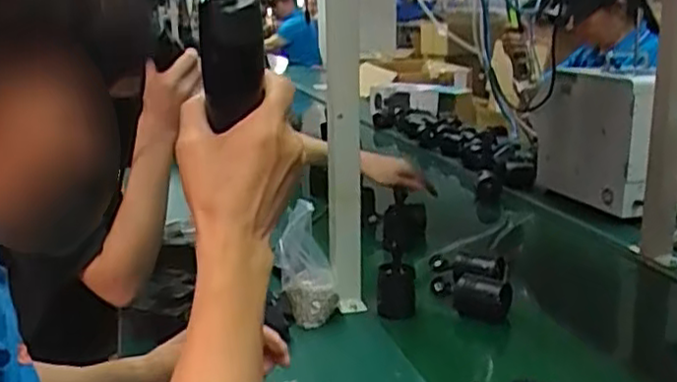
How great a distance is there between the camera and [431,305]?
1.11 m

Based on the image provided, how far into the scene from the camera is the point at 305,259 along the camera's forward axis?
1.08 meters

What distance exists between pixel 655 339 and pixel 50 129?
1.21 metres

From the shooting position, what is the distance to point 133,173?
102.9cm

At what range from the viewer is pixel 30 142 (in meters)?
0.53

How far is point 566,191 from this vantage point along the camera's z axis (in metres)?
1.71

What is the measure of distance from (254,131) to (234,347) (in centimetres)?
13.6

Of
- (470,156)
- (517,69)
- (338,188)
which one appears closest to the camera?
(338,188)

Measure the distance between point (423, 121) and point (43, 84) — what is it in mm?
2296

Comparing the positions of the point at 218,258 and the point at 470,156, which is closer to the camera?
the point at 218,258

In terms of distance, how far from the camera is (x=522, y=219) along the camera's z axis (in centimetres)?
212.5

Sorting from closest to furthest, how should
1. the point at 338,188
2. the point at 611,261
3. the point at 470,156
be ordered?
the point at 338,188
the point at 611,261
the point at 470,156

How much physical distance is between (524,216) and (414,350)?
1111mm

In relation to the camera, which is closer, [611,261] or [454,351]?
[454,351]

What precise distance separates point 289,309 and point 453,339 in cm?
27.6

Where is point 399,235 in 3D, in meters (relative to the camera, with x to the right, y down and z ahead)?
(0.111, 0.082, 1.317)

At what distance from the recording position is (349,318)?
1054 millimetres

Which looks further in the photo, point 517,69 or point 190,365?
point 517,69

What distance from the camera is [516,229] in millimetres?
2157

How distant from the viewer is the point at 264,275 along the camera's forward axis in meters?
0.46

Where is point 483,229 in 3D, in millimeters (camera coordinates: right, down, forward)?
(469, 126, 2326)

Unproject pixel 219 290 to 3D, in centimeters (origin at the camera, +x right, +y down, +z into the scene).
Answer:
(-7.6, 6.4, 46.3)

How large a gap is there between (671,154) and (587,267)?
37.6 cm
